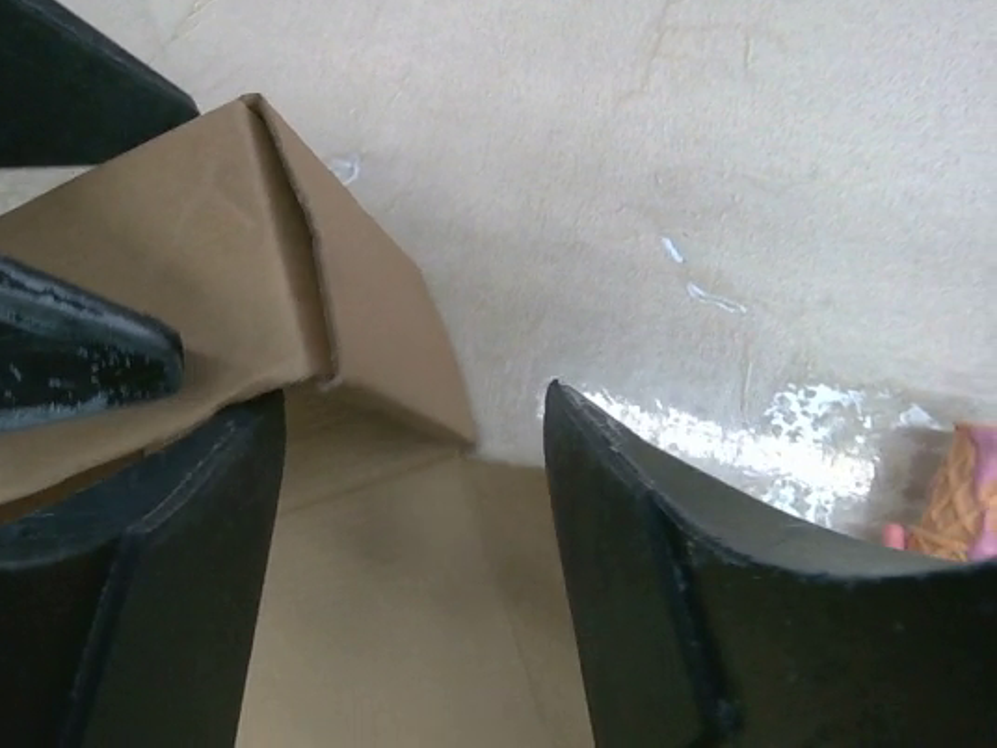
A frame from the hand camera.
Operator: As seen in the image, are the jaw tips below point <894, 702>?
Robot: No.
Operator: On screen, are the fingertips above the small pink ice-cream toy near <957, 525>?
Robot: Yes.
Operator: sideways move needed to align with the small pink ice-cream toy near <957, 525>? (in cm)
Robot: Right: 12 centimeters.
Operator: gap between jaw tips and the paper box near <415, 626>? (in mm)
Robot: 93 millimeters.
